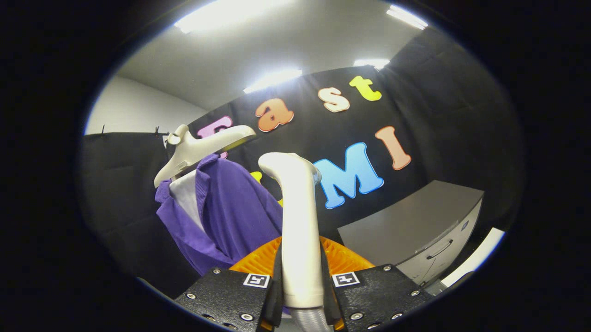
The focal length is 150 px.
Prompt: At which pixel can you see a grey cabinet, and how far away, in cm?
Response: <415, 230>, 31.1 centimetres

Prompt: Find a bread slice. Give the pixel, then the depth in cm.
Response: No bread slice visible

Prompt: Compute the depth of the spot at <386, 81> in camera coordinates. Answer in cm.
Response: About 76.9 centimetres

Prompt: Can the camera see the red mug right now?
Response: No

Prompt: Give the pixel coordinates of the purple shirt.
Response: <231, 212>

